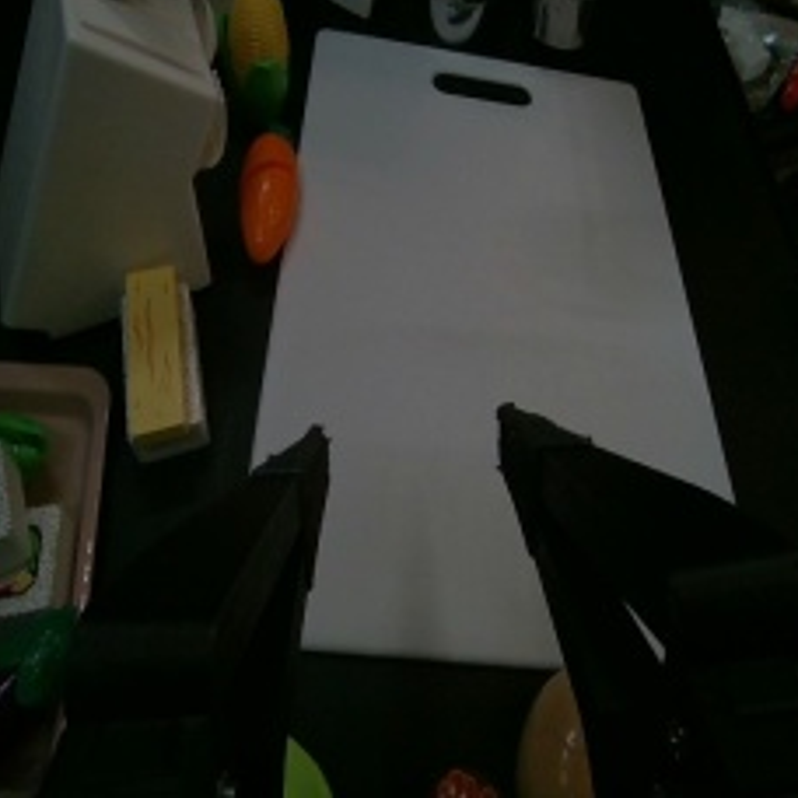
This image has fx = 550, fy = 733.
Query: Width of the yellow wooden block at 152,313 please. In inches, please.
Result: about 1.1 in
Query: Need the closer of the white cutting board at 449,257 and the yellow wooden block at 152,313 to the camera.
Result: the yellow wooden block
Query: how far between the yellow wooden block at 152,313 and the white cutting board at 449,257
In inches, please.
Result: about 7.4 in
